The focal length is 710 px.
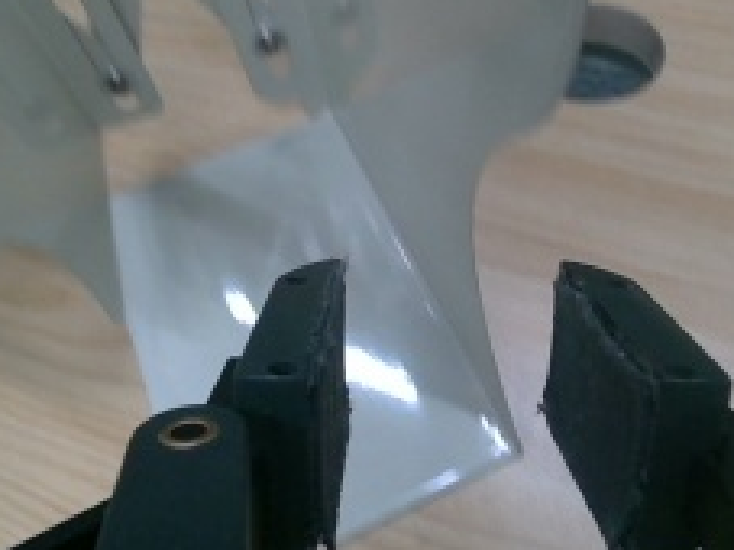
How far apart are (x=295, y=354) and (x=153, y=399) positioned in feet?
0.423

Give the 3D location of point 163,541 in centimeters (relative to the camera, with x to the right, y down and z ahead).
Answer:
(-1.7, 2.2, 5.7)

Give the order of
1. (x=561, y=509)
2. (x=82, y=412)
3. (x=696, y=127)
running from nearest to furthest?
1. (x=561, y=509)
2. (x=82, y=412)
3. (x=696, y=127)

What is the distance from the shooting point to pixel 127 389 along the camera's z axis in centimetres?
19.9

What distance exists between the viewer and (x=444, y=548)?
0.542 feet

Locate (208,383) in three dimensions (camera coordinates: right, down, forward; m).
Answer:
(-0.044, 0.030, 0.196)

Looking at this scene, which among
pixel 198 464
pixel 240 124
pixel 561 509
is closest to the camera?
pixel 198 464

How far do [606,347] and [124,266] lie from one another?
0.573ft

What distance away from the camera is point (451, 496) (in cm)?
17.1

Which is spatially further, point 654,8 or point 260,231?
point 654,8

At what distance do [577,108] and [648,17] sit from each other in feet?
0.164

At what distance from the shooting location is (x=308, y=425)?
7.6 centimetres

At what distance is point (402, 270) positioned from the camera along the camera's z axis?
0.679 feet

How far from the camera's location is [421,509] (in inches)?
6.72

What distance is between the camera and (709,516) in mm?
73

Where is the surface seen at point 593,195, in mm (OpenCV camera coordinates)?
(69, -24, 211)

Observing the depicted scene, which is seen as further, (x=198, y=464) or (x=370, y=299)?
(x=370, y=299)

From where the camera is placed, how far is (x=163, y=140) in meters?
0.249

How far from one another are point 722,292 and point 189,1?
0.744 feet

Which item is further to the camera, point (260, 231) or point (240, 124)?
point (240, 124)

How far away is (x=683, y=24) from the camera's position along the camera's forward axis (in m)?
0.242

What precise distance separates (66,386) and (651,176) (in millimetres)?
184

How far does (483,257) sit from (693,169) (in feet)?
0.231
